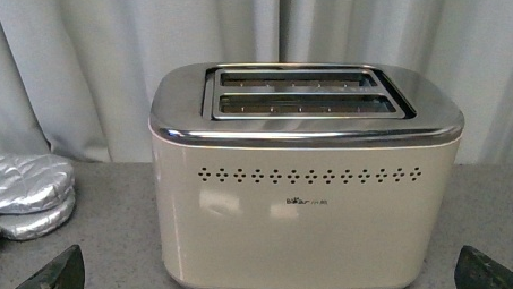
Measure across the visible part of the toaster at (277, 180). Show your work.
Real size ≈ 23.0 cm
Opposite edges: (155, 180), (446, 180)
Size in pixels = 446 − 155 = 291 px
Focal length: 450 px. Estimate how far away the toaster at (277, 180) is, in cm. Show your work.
Distance from the camera = focal length × real size / size in pixels = 450 × 23.0 / 291 = 35.6 cm
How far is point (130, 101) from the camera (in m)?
0.602
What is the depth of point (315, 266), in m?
0.384
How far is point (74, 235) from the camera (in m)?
0.498
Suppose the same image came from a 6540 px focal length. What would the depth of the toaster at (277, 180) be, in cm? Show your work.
Distance from the camera = focal length × real size / size in pixels = 6540 × 23.0 / 291 = 516.9 cm
